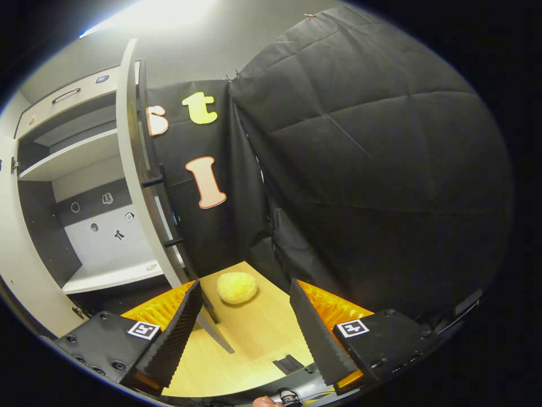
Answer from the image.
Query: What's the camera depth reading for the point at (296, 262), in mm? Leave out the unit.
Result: 1024
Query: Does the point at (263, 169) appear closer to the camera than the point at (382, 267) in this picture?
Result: No
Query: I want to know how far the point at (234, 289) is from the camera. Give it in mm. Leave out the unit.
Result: 606
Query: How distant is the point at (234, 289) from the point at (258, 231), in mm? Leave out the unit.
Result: 505
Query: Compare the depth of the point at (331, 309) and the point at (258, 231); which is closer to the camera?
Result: point at (331, 309)
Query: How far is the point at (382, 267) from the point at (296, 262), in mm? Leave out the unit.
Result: 566
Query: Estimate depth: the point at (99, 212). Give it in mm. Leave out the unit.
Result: 422
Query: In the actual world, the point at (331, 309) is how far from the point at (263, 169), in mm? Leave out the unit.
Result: 976
